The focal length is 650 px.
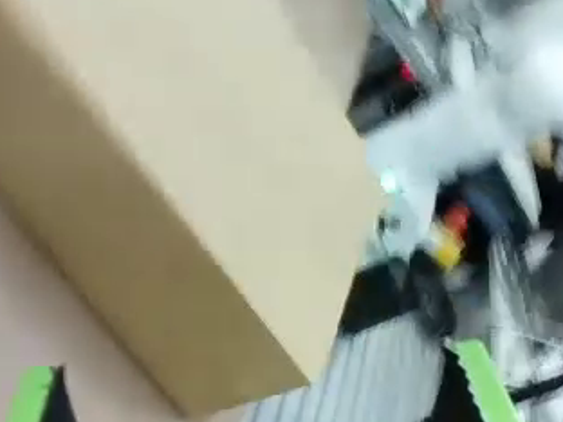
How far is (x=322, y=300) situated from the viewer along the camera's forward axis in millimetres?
368

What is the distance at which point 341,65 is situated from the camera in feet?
2.713

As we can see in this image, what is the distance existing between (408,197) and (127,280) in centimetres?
68.3

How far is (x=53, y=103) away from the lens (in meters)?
0.281

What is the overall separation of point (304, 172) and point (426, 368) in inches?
27.28

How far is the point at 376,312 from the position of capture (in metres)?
0.813

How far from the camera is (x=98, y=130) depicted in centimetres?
28.3

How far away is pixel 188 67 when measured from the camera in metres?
0.350

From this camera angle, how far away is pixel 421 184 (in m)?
0.943

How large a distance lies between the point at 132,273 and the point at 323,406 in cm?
48.9

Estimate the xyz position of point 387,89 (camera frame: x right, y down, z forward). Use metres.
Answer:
(0.367, -0.417, 2.213)

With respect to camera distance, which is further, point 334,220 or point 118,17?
point 334,220

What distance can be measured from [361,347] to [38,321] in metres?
0.625

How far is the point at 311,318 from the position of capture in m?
0.351

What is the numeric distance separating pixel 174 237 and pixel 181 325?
0.176ft

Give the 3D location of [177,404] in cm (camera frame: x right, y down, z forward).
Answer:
(-5.8, 11.1, 36.1)

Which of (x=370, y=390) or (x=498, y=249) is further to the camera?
(x=498, y=249)

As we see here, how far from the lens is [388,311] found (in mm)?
802

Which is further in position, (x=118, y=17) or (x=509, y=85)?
(x=509, y=85)

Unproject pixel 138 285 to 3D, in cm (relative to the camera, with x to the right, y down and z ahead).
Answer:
(-7.2, 3.8, 32.4)

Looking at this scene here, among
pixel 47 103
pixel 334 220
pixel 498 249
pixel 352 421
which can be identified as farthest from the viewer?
pixel 498 249

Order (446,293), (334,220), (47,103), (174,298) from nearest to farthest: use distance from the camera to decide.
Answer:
(47,103) → (174,298) → (334,220) → (446,293)

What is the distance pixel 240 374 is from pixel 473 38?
2.416 meters
